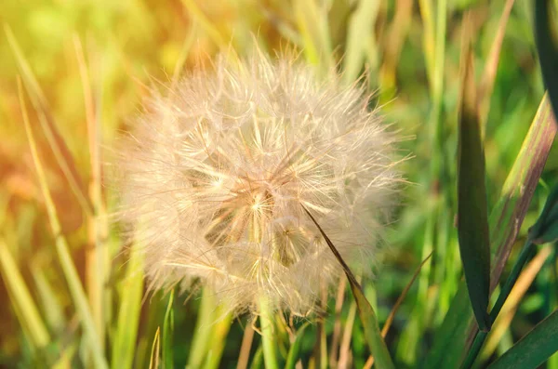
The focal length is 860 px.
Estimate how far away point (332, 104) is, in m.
0.264
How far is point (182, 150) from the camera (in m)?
0.261
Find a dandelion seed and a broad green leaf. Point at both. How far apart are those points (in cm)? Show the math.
Dandelion seed: pixel (258, 180), depth ~ 24.9 cm
Broad green leaf: pixel (471, 195), depth ~ 19.9 cm
Gap across the image ~ 5.1 cm
Depth gap = 24.9 - 19.9 = 5.0 cm
Distance = sqrt(gap across the image**2 + depth gap**2) = sqrt(5.1**2 + 5.0**2) = 7.1 cm
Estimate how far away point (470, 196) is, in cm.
19.9
